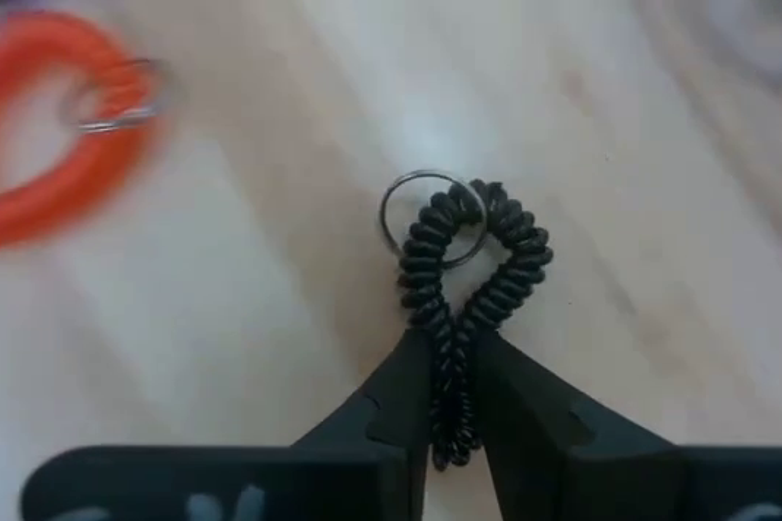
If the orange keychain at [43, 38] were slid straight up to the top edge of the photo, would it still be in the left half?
yes
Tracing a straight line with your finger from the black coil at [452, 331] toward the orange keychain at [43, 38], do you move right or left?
left
